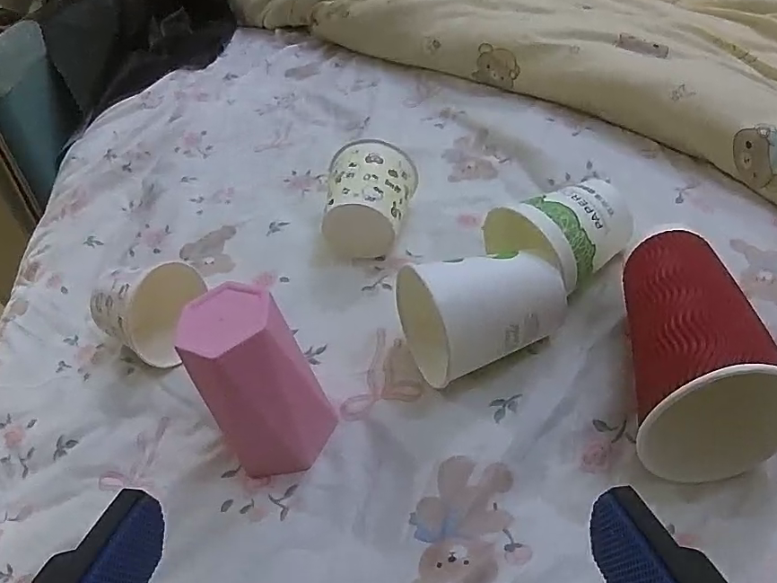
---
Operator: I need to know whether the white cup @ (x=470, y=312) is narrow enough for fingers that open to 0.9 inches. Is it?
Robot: no
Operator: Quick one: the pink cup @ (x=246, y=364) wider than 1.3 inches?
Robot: yes
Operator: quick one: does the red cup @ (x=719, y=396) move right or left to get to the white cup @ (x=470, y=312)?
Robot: left
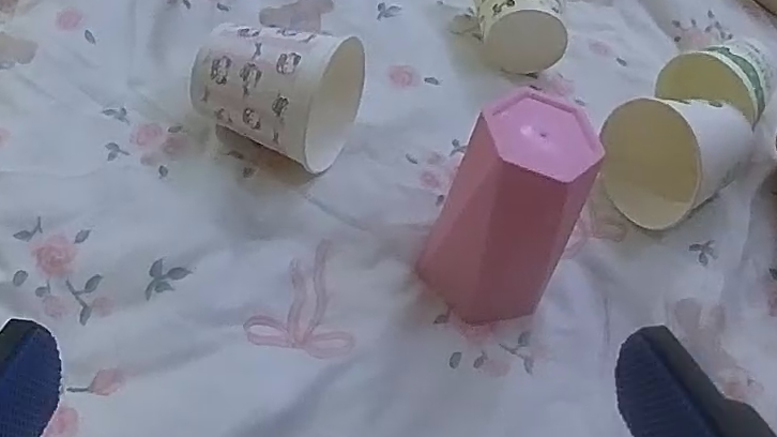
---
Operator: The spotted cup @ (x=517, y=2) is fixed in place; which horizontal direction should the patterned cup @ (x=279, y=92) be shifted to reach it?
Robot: right
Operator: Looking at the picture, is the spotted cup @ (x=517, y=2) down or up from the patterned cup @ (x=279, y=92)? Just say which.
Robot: up
